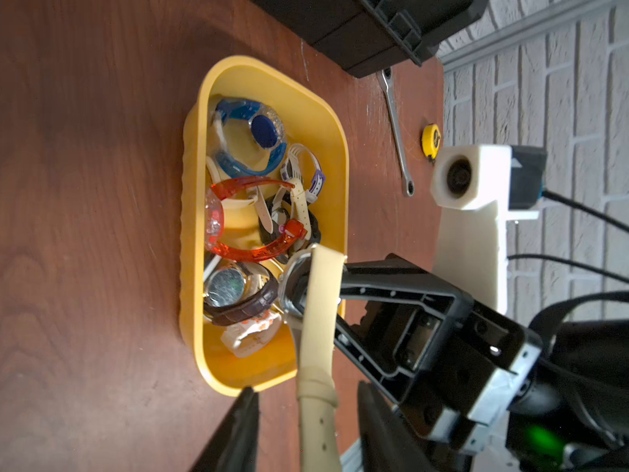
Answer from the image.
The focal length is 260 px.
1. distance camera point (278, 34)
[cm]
30.4
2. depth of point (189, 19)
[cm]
23.5
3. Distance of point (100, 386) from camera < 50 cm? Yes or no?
Yes
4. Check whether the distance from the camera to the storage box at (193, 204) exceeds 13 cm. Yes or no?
Yes
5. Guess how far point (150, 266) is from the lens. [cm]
21.5
